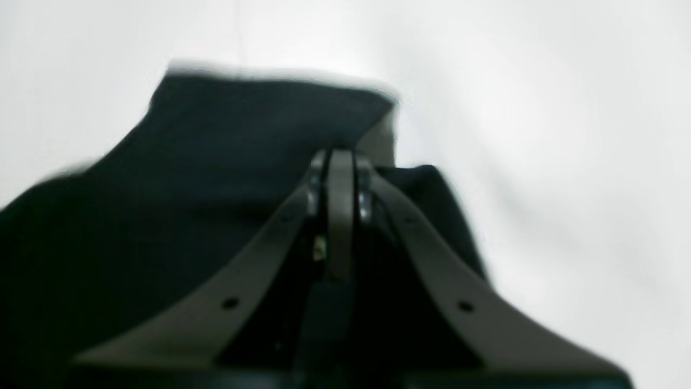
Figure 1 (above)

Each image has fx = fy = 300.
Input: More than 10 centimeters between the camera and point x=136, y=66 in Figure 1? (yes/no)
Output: Yes
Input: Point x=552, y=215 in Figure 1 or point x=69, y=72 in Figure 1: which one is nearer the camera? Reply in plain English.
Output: Point x=552, y=215 in Figure 1 is closest.
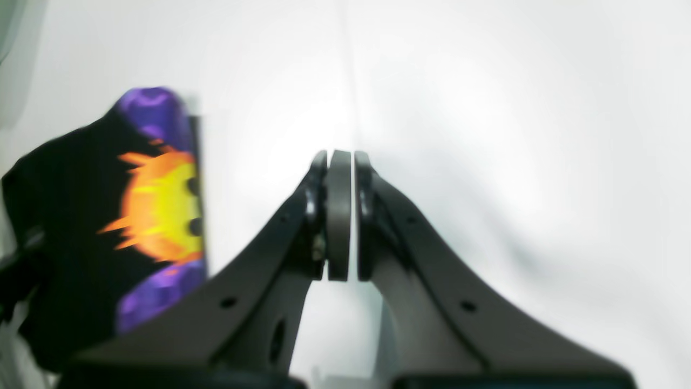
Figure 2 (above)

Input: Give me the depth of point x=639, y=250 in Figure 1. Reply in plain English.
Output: The depth is 17.2 centimeters.
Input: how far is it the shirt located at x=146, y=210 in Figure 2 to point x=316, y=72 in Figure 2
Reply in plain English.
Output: Looks like 15.6 centimeters.
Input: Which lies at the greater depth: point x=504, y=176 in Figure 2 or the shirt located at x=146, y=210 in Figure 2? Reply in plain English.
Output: The shirt located at x=146, y=210 in Figure 2 is deeper.
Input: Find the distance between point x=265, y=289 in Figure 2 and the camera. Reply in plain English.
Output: 6.1 centimeters or so.
